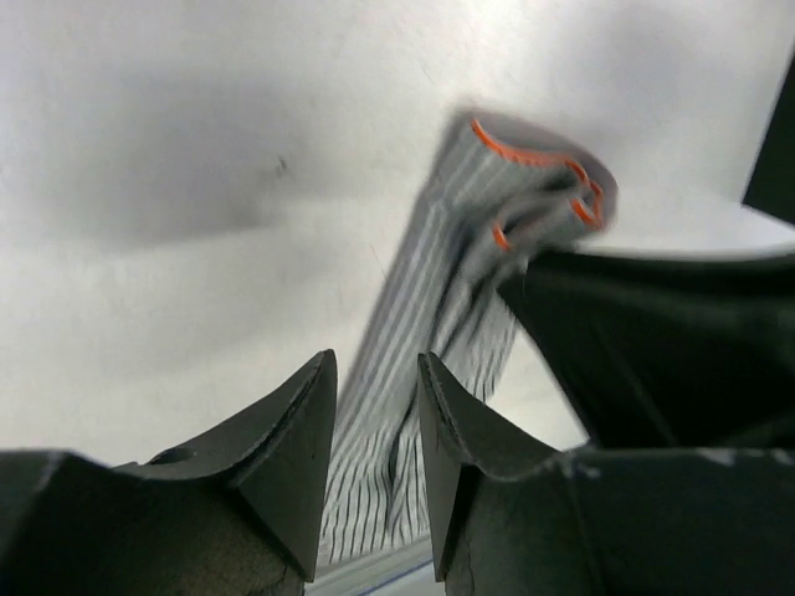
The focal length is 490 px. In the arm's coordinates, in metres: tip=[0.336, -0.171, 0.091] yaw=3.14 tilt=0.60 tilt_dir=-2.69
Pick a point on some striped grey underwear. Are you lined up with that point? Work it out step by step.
Striped grey underwear: pixel (498, 201)
Spot straight below the gripper: (291, 253)
Gap right in the image ≈ 0.104 m
Gap up in the image ≈ 0.001 m
Image right, in the arm's axes = (cos(yaw), sin(yaw)) = (cos(3.14), sin(3.14)) = (-1.000, 0.002)
Image up, in the arm's axes = (-sin(yaw), cos(yaw)) = (-0.002, -1.000)
Move = gap right × image right + gap up × image up = 0.104 × (-1.000, 0.002) + 0.001 × (-0.002, -1.000) = (-0.104, -0.001) m
Goal = tip + move = (0.336, -0.171) + (-0.104, -0.001) = (0.232, -0.172) m
Length of the move = √((-0.104)² + (-0.001)²) = 0.104 m
Lined up (within 0.02 m)? 0.104 ≥ 0.02, so no
